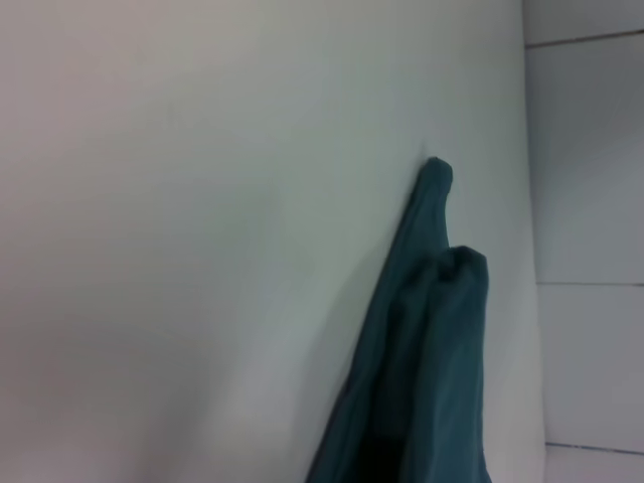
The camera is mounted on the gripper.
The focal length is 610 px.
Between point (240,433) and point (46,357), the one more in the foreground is point (46,357).
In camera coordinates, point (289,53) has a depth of 7.7 in.
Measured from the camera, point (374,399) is 9.7 in away.
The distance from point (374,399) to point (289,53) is 5.4 in.
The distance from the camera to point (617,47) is 32.1 in.
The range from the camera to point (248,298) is 6.7 in.
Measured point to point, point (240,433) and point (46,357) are 2.8 in apart.
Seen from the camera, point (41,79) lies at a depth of 4.2 in.
